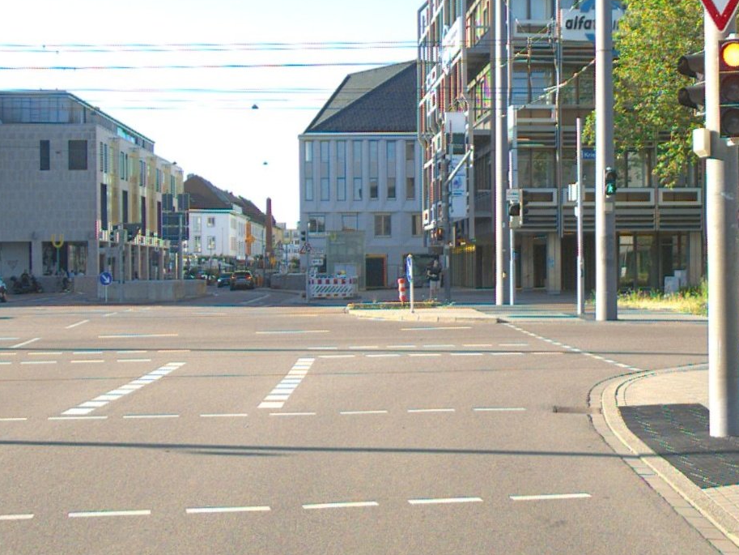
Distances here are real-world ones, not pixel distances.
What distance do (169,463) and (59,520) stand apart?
85.3 inches

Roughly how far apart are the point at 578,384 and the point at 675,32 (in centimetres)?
4233

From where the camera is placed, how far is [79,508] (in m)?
8.10

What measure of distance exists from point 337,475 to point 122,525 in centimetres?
198

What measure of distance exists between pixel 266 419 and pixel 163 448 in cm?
199

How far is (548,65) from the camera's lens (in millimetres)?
66445

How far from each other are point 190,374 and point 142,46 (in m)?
18.0

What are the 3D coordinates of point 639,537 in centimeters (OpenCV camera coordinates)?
(150, 138, 725)

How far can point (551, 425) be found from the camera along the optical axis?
1212cm

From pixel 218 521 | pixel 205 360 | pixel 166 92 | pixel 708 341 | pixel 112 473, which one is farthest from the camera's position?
pixel 166 92

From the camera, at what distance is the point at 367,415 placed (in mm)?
12861

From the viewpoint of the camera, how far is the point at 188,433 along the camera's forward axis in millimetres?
11399

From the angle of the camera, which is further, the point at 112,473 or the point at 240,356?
the point at 240,356

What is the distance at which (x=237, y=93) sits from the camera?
33.9 metres

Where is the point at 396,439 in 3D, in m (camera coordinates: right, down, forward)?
(0.23, 1.31, 11.15)

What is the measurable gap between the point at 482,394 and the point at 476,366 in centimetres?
397

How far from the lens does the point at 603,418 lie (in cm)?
1254

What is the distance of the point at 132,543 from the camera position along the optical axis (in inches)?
282

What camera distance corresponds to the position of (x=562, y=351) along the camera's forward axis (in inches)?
842

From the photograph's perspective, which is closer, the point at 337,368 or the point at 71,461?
the point at 71,461

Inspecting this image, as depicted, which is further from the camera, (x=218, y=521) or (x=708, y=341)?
(x=708, y=341)

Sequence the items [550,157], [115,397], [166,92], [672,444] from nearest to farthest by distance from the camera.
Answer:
[672,444], [115,397], [166,92], [550,157]

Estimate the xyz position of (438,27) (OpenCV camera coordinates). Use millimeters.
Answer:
(4216, -14487, 79376)
